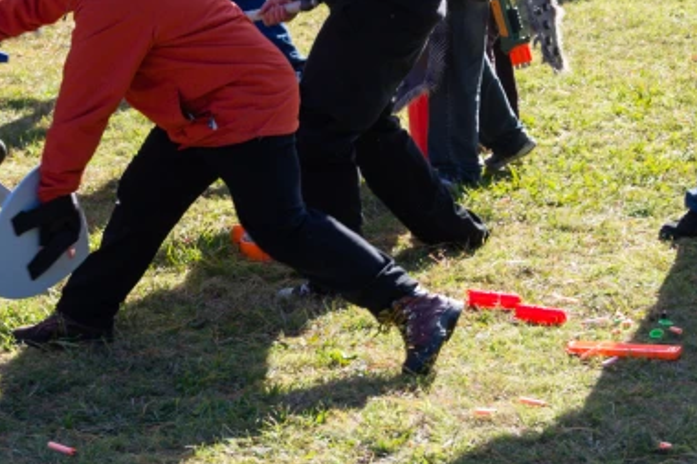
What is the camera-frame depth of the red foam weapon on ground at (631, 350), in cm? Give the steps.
Edges: (565, 348), (682, 351)
Real size across the line of sight: about 37.6 cm
Size in pixels = sqrt((682 - 565)^2 + (351 - 348)^2) = 117 px
Focal length: about 1470 px
Distance = focal length * real size / size in pixels = 1470 * 37.6 / 117 = 472.4 cm
